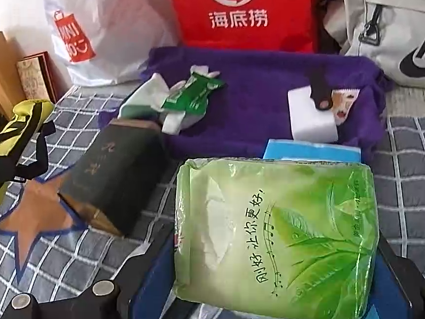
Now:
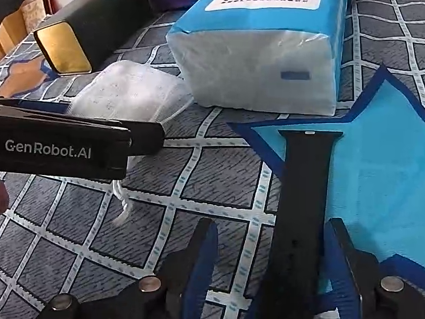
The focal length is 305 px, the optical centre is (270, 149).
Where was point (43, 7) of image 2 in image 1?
[39, 68]
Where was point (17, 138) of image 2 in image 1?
moved
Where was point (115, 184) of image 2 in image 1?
out of view
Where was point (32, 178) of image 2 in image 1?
out of view
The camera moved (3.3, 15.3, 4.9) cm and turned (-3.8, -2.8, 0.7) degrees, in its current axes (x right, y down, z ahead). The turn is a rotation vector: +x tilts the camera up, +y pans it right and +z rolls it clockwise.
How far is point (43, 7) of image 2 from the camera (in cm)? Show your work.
Match in image 1: (39, 68)
Lens distortion: too large to triangulate
Depth ≈ 65.7 cm
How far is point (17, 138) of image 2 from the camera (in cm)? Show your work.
Match in image 1: it moved, so can't triangulate
Depth ≈ 8.2 cm
